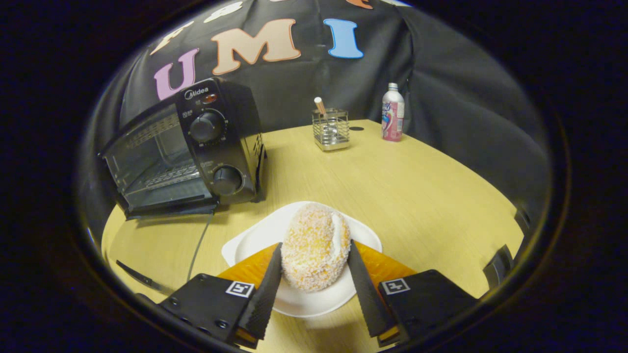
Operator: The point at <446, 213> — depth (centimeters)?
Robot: About 18.1 cm
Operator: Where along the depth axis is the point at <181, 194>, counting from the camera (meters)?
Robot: About 0.206 m
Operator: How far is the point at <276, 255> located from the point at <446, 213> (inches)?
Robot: About 9.3 in
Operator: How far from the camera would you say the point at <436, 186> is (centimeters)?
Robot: About 23.6 cm
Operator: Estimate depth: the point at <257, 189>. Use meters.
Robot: About 0.228 m
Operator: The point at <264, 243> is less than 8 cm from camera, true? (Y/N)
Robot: N
